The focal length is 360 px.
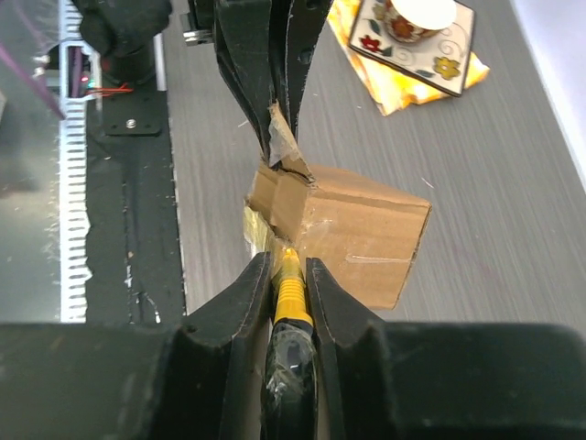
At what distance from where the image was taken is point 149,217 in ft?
1.424

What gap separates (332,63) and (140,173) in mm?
345

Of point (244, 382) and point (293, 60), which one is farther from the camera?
point (293, 60)

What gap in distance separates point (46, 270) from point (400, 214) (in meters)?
0.382

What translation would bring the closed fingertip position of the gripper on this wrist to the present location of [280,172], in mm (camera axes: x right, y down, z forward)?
(-6, -47, 76)

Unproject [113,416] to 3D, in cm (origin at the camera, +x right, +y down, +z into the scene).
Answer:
(-1.5, 1.6, 2.9)

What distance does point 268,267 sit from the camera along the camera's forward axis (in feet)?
0.403

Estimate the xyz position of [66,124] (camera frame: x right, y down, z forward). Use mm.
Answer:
(-282, -118, 440)

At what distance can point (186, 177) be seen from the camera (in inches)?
18.16

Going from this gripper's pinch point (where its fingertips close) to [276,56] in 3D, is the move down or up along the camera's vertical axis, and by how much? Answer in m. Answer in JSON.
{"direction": "up", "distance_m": 0.103}

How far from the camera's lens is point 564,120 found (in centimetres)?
67.7

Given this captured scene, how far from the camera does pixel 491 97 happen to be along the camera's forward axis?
2.122 feet

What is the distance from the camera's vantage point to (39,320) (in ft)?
1.228

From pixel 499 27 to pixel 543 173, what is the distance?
31.6 centimetres

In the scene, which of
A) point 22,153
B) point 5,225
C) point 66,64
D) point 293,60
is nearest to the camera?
point 293,60

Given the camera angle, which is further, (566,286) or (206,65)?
(566,286)

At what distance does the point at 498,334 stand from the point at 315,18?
0.167 metres

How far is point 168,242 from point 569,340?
0.437 m

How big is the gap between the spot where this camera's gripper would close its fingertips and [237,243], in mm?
312

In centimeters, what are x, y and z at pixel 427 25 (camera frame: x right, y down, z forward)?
(20.1, -29.5, 53.9)

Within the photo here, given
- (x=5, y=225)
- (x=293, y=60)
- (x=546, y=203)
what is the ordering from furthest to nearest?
(x=546, y=203)
(x=5, y=225)
(x=293, y=60)

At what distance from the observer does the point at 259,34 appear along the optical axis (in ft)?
0.537

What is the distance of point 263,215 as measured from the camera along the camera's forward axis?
0.241m

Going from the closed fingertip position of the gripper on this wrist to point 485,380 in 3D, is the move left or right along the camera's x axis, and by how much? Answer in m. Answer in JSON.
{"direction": "right", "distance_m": 0.019}

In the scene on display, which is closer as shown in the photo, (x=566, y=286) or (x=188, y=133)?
(x=188, y=133)

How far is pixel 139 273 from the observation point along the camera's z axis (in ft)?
1.357

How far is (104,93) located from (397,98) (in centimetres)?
42.4
